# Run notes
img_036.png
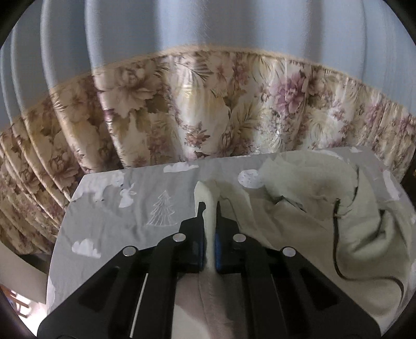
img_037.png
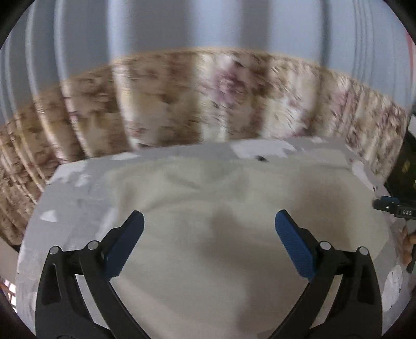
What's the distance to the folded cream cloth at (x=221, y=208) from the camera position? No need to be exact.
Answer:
26 centimetres
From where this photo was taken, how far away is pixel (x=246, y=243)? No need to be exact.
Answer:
21 centimetres
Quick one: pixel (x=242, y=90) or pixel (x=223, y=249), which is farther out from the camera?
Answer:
pixel (x=242, y=90)
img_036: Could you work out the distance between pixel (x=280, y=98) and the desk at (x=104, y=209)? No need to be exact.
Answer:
49 centimetres
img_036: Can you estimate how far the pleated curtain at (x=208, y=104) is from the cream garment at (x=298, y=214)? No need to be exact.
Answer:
25 centimetres
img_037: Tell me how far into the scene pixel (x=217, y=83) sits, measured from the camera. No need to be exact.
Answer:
39 centimetres
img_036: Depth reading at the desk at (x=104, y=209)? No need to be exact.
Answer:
27 centimetres
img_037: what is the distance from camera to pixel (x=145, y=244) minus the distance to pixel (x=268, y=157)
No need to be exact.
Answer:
-15 centimetres
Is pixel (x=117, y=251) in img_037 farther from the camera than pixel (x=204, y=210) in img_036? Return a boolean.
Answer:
false
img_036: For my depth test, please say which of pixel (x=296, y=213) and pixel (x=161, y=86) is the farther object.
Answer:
pixel (x=161, y=86)
